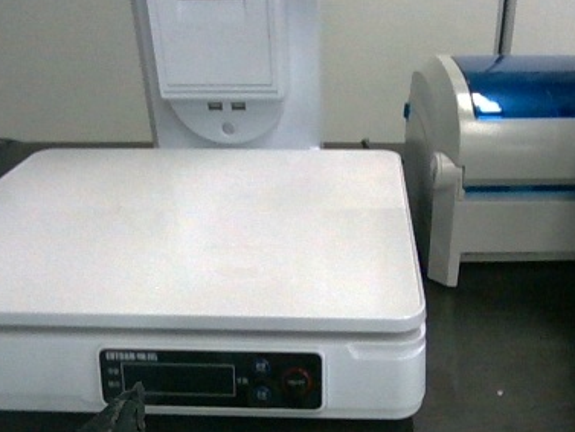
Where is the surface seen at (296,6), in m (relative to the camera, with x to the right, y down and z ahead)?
(0.010, -0.200, 0.612)

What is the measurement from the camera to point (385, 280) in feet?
1.217

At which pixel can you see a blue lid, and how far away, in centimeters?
(536, 162), 47.6 centimeters

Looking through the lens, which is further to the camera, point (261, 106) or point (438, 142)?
point (261, 106)

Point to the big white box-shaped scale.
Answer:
[153,248]

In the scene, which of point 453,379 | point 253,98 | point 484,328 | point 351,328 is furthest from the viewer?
point 253,98

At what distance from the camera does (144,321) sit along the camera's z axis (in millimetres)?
351

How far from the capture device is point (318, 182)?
513mm

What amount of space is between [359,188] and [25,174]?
0.950 ft

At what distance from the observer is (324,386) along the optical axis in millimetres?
361

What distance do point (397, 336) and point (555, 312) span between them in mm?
199

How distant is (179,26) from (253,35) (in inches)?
2.79

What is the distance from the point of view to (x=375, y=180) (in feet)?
1.676

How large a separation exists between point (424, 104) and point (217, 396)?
319mm

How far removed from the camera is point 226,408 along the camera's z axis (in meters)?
0.369

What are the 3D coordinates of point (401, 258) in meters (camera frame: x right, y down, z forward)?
(0.074, 0.028, 0.394)

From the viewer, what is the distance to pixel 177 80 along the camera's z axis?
2.064ft

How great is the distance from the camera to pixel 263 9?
23.35 inches

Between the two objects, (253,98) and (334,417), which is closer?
(334,417)
